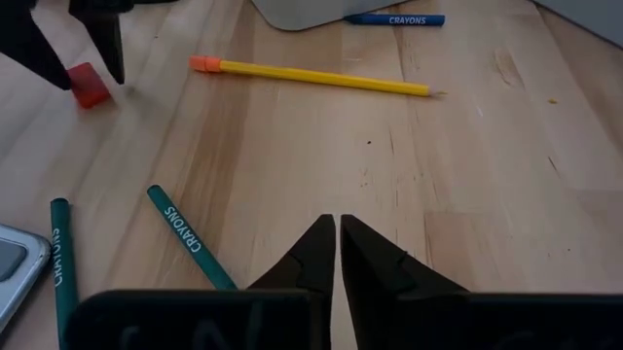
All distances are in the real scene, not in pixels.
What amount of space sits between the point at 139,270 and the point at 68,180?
7.9cm

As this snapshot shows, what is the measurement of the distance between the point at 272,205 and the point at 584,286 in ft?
0.547

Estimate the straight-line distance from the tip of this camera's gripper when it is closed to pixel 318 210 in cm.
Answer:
6.9

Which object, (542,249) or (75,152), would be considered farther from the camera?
(75,152)

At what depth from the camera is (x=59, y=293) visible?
0.146 metres

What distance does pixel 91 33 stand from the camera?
18.5 centimetres

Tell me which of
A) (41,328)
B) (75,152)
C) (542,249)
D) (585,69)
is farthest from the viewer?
(585,69)

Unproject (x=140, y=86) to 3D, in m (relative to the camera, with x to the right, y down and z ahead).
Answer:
(-0.127, -0.068, 0.231)

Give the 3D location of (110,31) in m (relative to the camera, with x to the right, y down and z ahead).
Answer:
(-0.122, -0.088, 0.188)

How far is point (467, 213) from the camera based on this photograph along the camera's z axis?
179mm

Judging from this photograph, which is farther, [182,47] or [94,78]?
[182,47]

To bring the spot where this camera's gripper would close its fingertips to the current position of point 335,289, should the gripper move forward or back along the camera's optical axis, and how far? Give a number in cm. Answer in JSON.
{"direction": "forward", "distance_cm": 4.6}

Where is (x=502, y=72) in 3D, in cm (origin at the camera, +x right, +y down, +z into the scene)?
(14.9, -8.3, 24.7)

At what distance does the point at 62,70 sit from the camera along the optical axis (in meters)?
0.212

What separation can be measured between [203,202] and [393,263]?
0.447ft

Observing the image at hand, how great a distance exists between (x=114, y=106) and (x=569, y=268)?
29.6 cm

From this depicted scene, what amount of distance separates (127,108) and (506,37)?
0.312m

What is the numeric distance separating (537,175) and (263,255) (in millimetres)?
173

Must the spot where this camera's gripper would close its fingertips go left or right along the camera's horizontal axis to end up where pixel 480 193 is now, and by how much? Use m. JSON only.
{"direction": "right", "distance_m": 0.089}

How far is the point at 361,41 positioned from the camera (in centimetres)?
26.4

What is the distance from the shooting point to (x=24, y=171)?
0.189m

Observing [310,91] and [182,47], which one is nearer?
[310,91]

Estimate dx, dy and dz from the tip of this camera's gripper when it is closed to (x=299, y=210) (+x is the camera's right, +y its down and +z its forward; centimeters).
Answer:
(-1.8, -0.1, 6.9)

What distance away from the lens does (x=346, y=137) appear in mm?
207

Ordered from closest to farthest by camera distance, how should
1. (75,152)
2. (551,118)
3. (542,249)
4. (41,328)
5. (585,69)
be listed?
(41,328)
(542,249)
(75,152)
(551,118)
(585,69)

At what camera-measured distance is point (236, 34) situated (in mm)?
266

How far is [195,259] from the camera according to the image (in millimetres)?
158
